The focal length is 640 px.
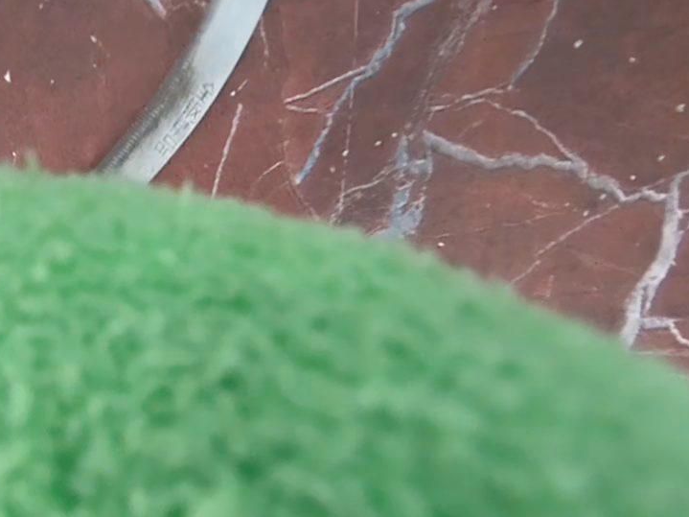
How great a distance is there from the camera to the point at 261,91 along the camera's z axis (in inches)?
8.15

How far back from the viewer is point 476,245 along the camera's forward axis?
0.230 metres

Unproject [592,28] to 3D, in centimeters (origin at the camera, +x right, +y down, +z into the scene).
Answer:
(6.6, -6.1, 23.1)

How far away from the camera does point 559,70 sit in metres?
0.230

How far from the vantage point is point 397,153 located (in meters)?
0.220

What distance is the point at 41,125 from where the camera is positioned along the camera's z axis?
18.9cm

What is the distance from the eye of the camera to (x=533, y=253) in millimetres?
235

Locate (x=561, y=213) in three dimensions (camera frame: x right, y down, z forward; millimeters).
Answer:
(60, -11, 235)

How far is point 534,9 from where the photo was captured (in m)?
0.226

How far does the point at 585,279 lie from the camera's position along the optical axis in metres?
0.240

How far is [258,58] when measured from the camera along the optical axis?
0.206 m
